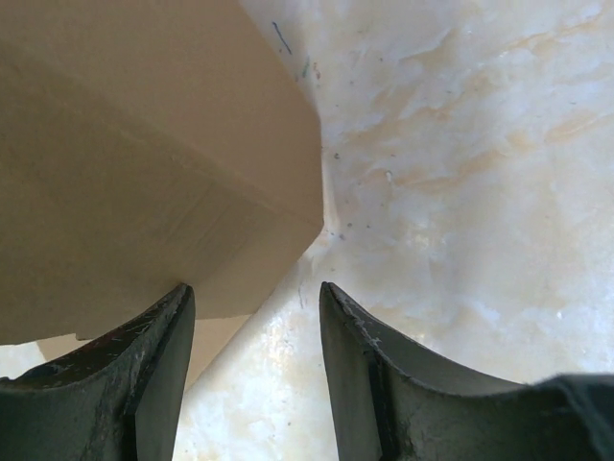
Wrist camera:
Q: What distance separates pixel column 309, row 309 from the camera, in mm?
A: 234 millimeters
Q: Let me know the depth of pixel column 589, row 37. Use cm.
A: 17.6 centimeters
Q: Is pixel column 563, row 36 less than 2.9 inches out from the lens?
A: no
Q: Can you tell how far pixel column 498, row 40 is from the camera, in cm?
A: 19.0 centimeters
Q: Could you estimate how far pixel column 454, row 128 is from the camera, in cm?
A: 19.9 centimeters
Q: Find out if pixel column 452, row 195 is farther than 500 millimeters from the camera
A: no
